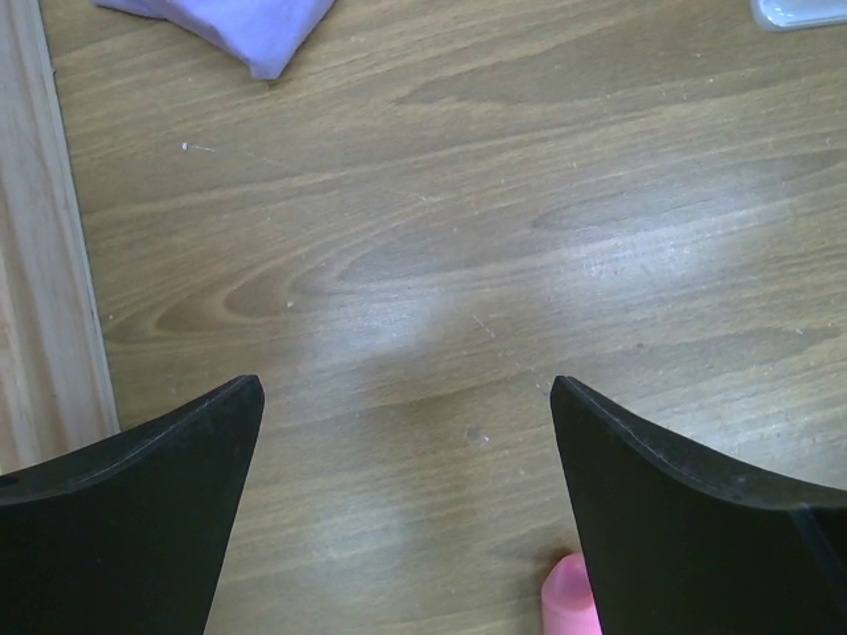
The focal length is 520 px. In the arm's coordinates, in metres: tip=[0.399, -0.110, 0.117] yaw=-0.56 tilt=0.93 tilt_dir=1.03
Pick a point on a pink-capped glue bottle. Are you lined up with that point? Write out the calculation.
Pink-capped glue bottle: pixel (569, 611)
Going straight down, the gripper lands at: (420, 374)
Error right in the image ≈ 0.062 m
Error up in the image ≈ -0.096 m
Image right, in the arm's axes = (cos(yaw), sin(yaw)) = (cos(-0.56), sin(-0.56)) = (0.847, -0.531)
Image up, in the arm's axes = (-sin(yaw), cos(yaw)) = (0.531, 0.847)
Move = error right * image right + error up * image up = 0.062 * (0.847, -0.531) + (-0.096) * (0.531, 0.847) = (0.002, -0.114) m
Target = tip + move = (0.399, -0.110) + (0.002, -0.114) = (0.401, -0.224) m
Distance to move = sqrt(0.002^2 + (-0.114)^2) = 0.114 m
Lined up (within 0.02 m)? 0.114 >= 0.02, so no
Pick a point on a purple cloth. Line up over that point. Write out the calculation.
Purple cloth: pixel (262, 32)
Going straight down, the gripper lands at: (420, 374)
Error right in the image ≈ -0.066 m
Error up in the image ≈ 0.151 m
Image right, in the arm's axes = (cos(yaw), sin(yaw)) = (cos(-0.56), sin(-0.56)) = (0.847, -0.531)
Image up, in the arm's axes = (-sin(yaw), cos(yaw)) = (0.531, 0.847)
Move = error right * image right + error up * image up = -0.066 * (0.847, -0.531) + 0.151 * (0.531, 0.847) = (0.024, 0.163) m
Target = tip + move = (0.399, -0.110) + (0.024, 0.163) = (0.423, 0.053) m
Distance to move = sqrt(0.024^2 + 0.163^2) = 0.165 m
Already lined up (within 0.02 m)? 0.165 >= 0.02, so no
